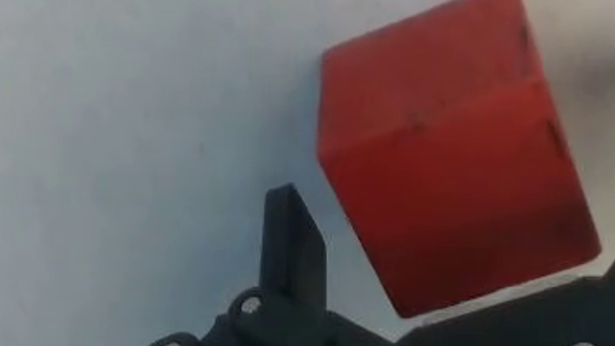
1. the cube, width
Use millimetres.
48 millimeters
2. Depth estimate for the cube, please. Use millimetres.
212 millimeters
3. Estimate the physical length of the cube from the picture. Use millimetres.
67 millimeters
